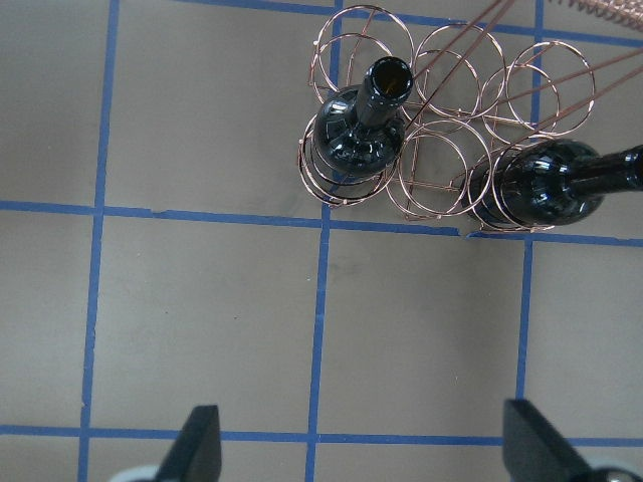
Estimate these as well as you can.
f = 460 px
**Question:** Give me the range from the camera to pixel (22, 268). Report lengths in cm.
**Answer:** 49.1 cm or so.

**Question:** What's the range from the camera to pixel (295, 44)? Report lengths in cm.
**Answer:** Roughly 51.8 cm from the viewpoint.

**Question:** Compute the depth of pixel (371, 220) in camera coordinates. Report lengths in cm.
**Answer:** Maybe 52.4 cm.

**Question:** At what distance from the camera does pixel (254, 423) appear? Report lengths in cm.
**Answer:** It's roughly 51.2 cm from the lens.

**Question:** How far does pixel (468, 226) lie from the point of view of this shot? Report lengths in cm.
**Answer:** Pixel (468, 226) sits about 53.2 cm away.

